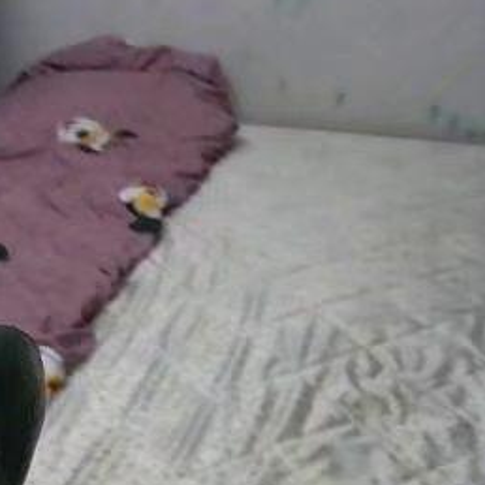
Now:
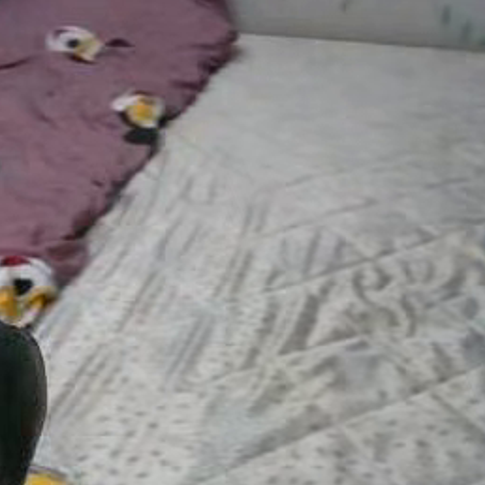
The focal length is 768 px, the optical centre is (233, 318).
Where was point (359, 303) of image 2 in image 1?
[353, 391]
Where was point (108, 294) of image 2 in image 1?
[114, 380]
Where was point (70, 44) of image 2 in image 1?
[79, 135]
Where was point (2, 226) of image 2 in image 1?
[14, 313]
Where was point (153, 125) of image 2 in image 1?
[157, 214]
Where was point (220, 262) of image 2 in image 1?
[221, 349]
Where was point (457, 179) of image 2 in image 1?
[446, 269]
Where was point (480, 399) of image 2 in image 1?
out of view
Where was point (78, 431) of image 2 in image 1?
out of view
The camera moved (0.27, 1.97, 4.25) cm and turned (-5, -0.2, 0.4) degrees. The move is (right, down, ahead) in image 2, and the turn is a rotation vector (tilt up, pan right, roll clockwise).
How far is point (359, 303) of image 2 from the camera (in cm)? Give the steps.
Match in image 1: (353, 391)
Lens distortion: small
Corrected for the turn = (353, 391) rotated by (5, 0.2, -0.4) degrees = (355, 323)
Parallax in y = 323 − 303 = 20 px
Pixels from centre = 323 − 318 = 5 px
Depth = (focal length × move down − pixels from centre × move ahead) / parallax = (768 × 1.97 − 5 × 4.25) / 20 = (1512.96 − 21.25) / 20 = 1491.71 / 20 = 74.6 cm
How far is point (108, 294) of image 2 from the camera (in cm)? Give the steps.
Match in image 1: (114, 380)
Lens distortion: small
Corrected for the turn = (114, 380) rotated by (5, 0.2, -0.4) degrees = (117, 314)
Parallax in y = 314 − 294 = 20 px
Pixels from centre = 314 − 318 = -4 px
Depth = (focal length × move down − pixels from centre × move ahead) / parallax = (768 × 1.97 − (-4) × 4.25) / 20 = (1512.96 − (-17)) / 20 = 1529.96 / 20 = 76.5 cm
